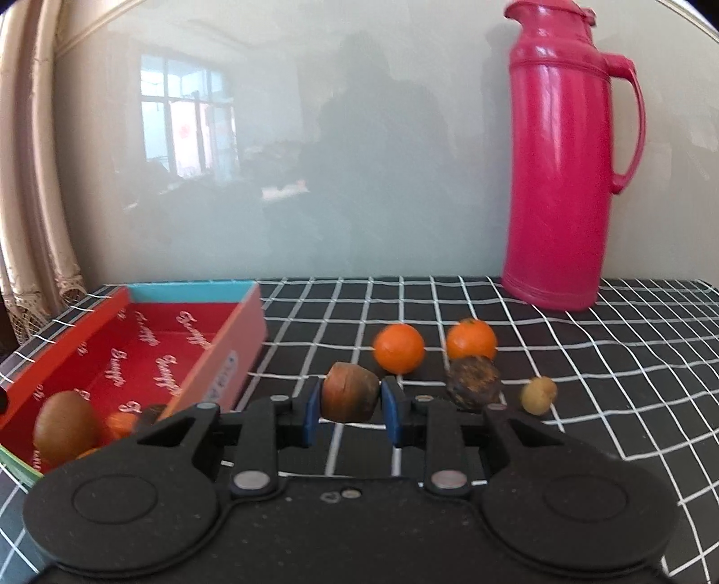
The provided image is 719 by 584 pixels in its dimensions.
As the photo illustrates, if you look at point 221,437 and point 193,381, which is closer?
point 221,437

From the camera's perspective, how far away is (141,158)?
1.437ft

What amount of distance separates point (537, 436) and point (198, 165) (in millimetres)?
521

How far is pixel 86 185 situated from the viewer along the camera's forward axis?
0.47 m

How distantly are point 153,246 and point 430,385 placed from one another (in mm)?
510

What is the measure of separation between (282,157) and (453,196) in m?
0.24

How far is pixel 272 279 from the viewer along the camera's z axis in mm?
453

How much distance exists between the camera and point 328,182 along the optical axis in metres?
0.43

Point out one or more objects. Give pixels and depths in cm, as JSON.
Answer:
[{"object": "brown fruit", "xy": [351, 399], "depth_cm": 11.8}, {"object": "box", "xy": [234, 354], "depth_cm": 23.6}]

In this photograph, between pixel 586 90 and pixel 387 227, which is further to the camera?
pixel 387 227

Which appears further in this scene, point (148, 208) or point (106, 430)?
point (148, 208)

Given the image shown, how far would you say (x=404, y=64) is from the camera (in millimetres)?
345

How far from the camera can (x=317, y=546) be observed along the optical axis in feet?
0.14

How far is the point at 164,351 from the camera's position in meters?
0.29

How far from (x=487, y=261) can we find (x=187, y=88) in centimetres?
51.9

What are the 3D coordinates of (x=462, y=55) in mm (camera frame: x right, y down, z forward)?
(143, -324, 327)

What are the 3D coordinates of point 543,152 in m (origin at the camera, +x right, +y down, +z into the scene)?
(0.201, -0.161, 0.283)

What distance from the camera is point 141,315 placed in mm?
322
